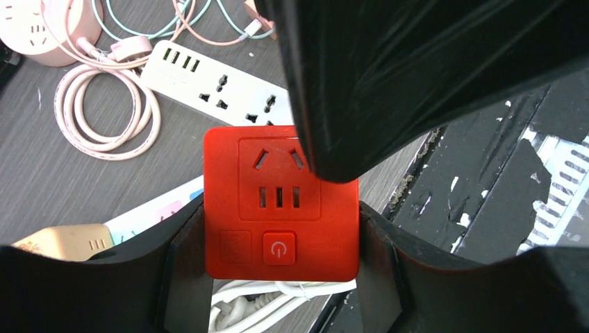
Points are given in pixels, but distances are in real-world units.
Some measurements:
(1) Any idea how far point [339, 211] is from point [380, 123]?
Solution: 5.1 centimeters.
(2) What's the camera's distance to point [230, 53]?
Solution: 30.8 centimeters.
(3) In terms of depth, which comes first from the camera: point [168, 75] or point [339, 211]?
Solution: Point [339, 211].
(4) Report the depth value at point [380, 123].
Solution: 6.6 centimeters.
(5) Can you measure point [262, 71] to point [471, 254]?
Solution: 25.9 centimeters.
